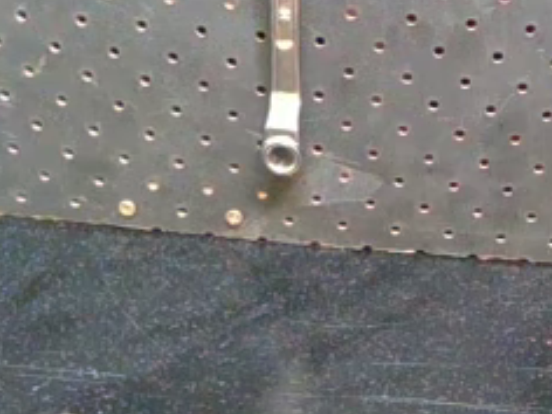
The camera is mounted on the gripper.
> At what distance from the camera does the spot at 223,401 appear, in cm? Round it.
Maybe 30cm.
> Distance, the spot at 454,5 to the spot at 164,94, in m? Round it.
Just about 0.14m.
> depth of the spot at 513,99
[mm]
It's roughly 327mm from the lens.
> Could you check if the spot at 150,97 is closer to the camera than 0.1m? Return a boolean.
false
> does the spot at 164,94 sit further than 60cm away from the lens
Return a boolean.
false
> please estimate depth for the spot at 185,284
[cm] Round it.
About 36cm.
